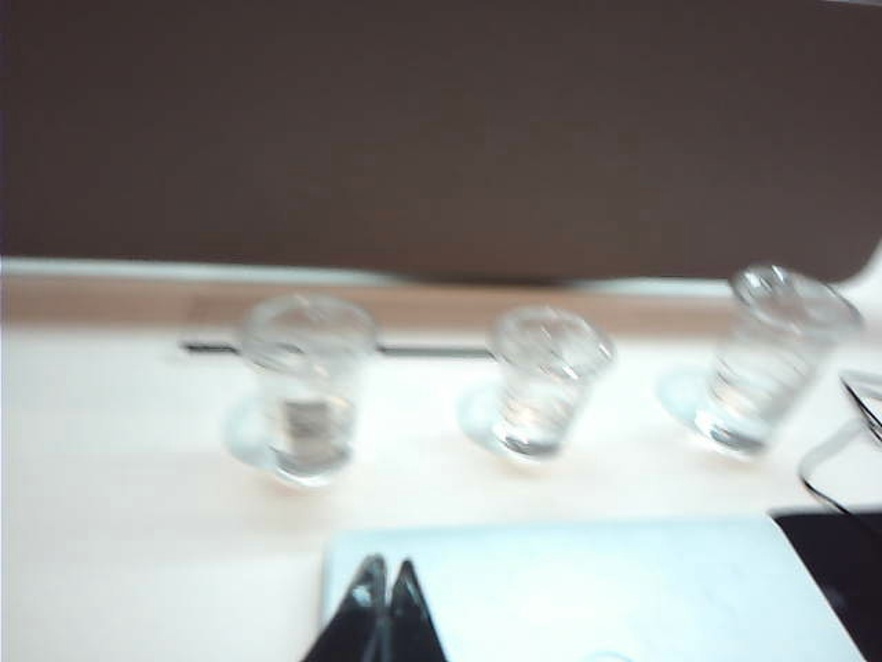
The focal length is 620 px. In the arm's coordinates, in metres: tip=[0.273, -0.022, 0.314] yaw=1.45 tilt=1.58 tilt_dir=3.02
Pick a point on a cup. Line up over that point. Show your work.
Cup: at (308, 344)
Where the gripper would land: below the image
Offset right in the image ≈ -0.084 m
Offset up in the image ≈ 0.310 m
Image right, in the arm's axes = (cos(yaw), sin(yaw)) = (cos(1.45), sin(1.45)) = (0.121, 0.993)
Image up, in the arm's axes = (-sin(yaw), cos(yaw)) = (-0.993, 0.121)
Move = offset right * image right + offset up * image up = -0.084 * (0.121, 0.993) + 0.310 * (-0.993, 0.121) = (-0.318, -0.046) m
Target = tip + move = (0.273, -0.022) + (-0.318, -0.046) = (-0.045, -0.068) m
Distance to move = sqrt((-0.318)^2 + (-0.046)^2) = 0.321 m
Lined up before the move (within 0.02 m)? 0.321 >= 0.02, so no
